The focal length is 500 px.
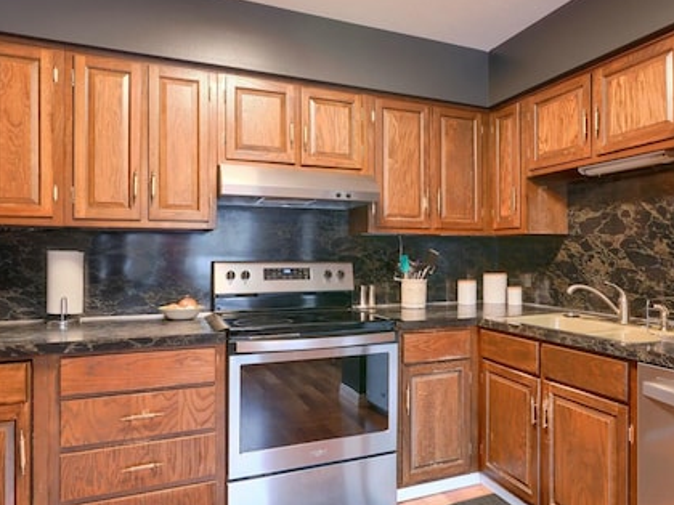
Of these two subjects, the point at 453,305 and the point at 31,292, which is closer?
the point at 31,292

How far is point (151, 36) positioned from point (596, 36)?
1.98 m

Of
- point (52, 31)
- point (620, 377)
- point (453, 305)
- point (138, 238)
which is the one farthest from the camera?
point (453, 305)

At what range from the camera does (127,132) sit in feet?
7.57

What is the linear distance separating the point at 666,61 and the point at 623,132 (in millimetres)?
312

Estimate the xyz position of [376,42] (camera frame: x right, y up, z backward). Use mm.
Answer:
(218, 1124, -2663)

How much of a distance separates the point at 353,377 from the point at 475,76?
1.88 meters

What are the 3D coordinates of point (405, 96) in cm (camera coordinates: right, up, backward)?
(39, 87, -276)

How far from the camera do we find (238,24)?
2.42 meters

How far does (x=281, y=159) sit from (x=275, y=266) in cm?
60

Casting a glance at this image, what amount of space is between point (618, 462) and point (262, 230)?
1996 mm

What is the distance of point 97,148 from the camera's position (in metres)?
2.27

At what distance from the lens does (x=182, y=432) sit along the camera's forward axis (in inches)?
82.0

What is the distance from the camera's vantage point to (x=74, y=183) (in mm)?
2243

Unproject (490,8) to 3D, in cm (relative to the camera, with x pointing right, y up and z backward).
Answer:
(75, 119, -239)

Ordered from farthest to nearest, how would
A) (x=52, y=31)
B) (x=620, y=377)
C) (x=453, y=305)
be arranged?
(x=453, y=305) → (x=52, y=31) → (x=620, y=377)

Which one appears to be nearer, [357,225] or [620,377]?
[620,377]

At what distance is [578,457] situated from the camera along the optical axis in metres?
1.91

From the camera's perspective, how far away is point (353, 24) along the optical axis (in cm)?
261

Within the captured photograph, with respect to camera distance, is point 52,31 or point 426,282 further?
point 426,282

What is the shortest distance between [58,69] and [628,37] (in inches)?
94.4

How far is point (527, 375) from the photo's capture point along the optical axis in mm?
2197

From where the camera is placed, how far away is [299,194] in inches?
96.6
